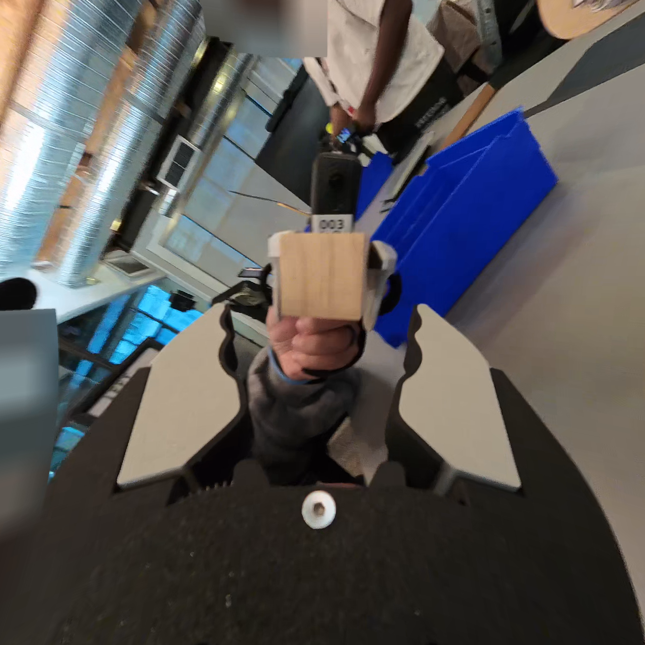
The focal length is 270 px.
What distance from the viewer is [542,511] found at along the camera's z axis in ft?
0.173

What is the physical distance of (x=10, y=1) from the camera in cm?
193.5

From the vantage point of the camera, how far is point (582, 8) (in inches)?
9.25

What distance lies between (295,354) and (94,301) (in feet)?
13.289

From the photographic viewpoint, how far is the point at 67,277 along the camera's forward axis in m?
3.100

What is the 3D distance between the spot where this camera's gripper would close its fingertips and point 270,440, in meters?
0.310

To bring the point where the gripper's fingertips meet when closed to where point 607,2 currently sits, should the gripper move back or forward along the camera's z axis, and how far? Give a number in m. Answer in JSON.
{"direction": "forward", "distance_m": 0.060}

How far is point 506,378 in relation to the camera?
8.3 centimetres

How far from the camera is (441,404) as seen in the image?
7.4cm

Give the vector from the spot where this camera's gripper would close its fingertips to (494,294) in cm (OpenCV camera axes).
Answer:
(20.2, -2.4, 17.3)

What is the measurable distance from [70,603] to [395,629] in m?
0.049

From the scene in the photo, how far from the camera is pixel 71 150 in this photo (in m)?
2.282

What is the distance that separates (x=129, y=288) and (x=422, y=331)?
474.7 cm

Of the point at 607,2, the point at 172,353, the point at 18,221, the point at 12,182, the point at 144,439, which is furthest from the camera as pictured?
the point at 18,221

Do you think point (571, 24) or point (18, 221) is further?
point (18, 221)

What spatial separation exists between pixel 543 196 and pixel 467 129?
0.554 metres

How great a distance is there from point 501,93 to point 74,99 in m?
2.937

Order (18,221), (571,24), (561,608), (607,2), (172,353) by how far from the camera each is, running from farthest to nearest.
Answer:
(18,221) → (571,24) → (607,2) → (172,353) → (561,608)

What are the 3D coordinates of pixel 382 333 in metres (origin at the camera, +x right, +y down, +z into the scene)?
(0.078, 0.015, 0.356)

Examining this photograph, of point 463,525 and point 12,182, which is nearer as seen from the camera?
point 463,525

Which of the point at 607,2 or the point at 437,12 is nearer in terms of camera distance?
the point at 607,2

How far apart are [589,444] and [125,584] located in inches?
9.74

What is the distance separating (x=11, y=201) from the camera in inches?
84.76

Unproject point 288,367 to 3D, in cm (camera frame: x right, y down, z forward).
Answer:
(-3.6, 4.7, 28.0)

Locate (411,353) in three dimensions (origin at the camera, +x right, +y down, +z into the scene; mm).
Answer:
(33, 11, 101)

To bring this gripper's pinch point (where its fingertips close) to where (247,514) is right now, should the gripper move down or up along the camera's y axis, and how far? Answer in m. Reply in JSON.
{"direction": "down", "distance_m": 0.044}

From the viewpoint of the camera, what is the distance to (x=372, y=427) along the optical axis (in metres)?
0.366
